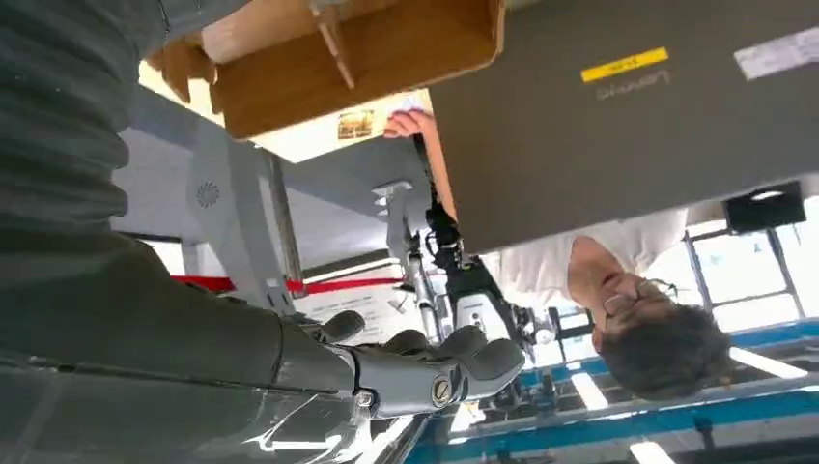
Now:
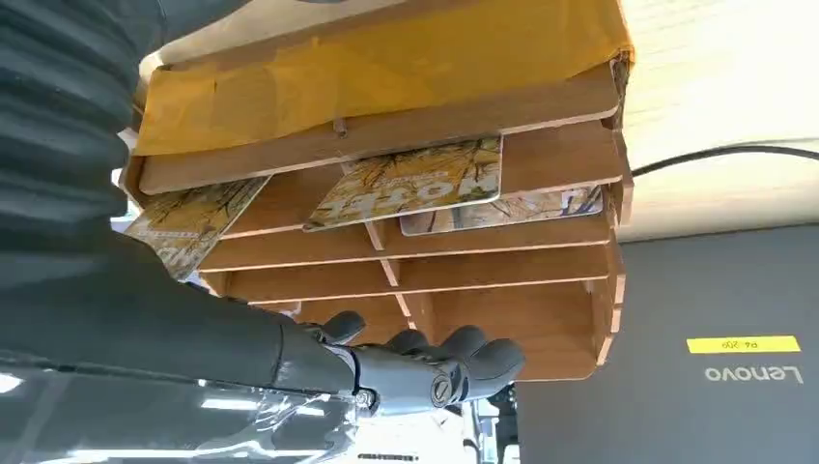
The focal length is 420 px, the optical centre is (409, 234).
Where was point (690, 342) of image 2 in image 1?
[583, 74]
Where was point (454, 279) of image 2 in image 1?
out of view
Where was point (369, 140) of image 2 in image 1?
out of view
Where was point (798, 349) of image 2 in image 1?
[666, 57]
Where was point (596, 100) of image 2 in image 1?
out of view
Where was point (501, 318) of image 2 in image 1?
[410, 33]
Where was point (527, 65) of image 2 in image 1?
out of view
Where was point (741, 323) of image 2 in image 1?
[623, 48]
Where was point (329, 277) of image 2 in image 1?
out of view
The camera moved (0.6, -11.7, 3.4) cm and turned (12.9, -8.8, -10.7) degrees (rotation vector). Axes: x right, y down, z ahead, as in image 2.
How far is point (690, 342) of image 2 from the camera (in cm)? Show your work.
Same point in image 1: (583, 74)
Lens distortion: small
Without the rotation = (583, 74) rotated by (-12.9, 8.8, 10.7) degrees = (672, 208)
Parallax in y = 208 − 342 = -134 px
Pixels from centre = 208 − 234 = -26 px
Depth = (focal length × move down − pixels from centre × move ahead) / parallax = (420 × (-11.7) − (-26) × 3.4) / (-134) = (-4914 − (-88.4)) / (-134) = -4825.6 / (-134) = 36.0 cm
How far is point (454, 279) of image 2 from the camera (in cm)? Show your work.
Same point in image 1: out of view, so can't triangulate
Estimated depth ≈ 20.5 cm
